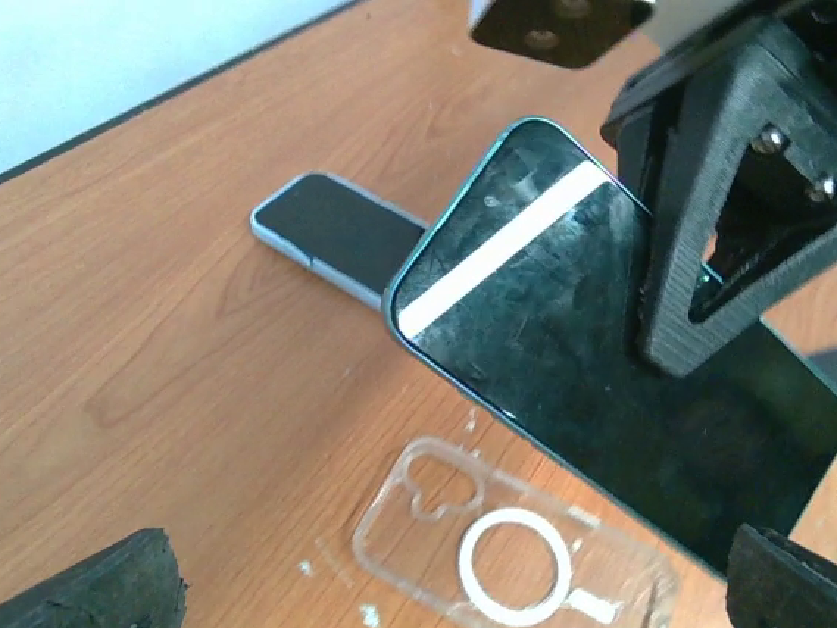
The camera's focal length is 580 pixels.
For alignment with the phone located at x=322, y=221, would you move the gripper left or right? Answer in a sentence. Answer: For the phone located at x=322, y=221, it's left.
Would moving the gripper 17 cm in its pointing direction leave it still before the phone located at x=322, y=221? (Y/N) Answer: Y
